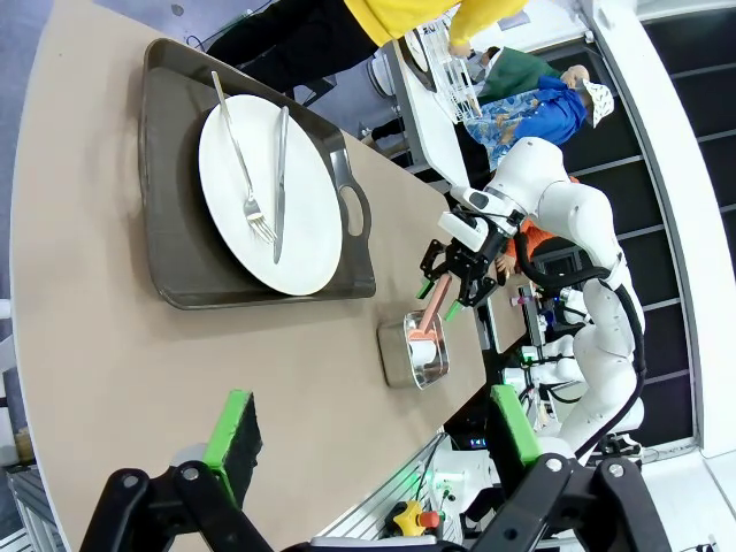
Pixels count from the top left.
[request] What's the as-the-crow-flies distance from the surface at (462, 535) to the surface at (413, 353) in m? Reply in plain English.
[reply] Between the surface at (462, 535) and the surface at (413, 353), the distance is 0.85 m.
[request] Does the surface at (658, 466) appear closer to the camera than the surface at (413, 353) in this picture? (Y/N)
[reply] N.
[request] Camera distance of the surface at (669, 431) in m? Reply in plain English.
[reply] In camera coordinates, the surface at (669, 431) has a depth of 3.51 m.
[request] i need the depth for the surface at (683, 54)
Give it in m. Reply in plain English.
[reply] Along the camera's viewing axis, the surface at (683, 54) is 3.13 m out.
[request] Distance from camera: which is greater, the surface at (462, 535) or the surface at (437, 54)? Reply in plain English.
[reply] Seen from the camera, of the surface at (462, 535) and the surface at (437, 54) the further one is the surface at (437, 54).
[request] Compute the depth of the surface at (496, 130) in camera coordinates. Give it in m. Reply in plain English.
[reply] The surface at (496, 130) lies at roughly 2.02 m from the camera.
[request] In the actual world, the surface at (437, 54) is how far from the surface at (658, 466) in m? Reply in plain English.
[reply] The distance separating the surface at (437, 54) and the surface at (658, 466) is roughly 4.42 m.
